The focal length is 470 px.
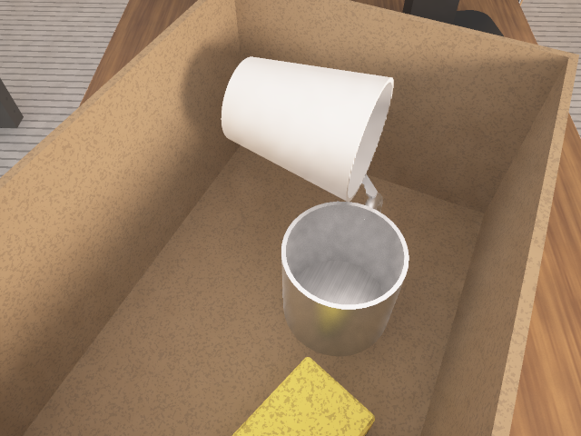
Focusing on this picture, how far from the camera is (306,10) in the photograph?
1.182 feet

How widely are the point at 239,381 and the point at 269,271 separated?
9.5 cm

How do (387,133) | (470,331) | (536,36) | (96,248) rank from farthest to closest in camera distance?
(536,36) → (387,133) → (96,248) → (470,331)

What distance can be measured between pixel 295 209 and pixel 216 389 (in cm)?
17.5

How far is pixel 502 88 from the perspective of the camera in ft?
1.109

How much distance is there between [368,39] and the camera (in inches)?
14.01

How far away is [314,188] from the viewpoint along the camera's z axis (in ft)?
1.496

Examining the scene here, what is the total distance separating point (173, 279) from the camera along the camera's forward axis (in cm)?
39.8

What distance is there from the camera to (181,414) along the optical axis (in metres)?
0.333

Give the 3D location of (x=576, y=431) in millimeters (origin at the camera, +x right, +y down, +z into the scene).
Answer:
(199, 149, 327)

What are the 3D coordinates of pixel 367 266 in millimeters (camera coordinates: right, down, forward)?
(64, 40, 391)

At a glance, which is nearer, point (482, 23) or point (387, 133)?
point (387, 133)

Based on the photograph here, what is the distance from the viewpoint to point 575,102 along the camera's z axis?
155.1 centimetres

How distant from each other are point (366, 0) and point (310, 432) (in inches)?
23.02

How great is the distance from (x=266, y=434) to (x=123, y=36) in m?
0.532

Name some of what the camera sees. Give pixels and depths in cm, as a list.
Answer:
- cup (309,119): 29.8 cm

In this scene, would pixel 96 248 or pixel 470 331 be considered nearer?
pixel 470 331

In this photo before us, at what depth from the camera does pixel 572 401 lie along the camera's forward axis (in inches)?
13.37
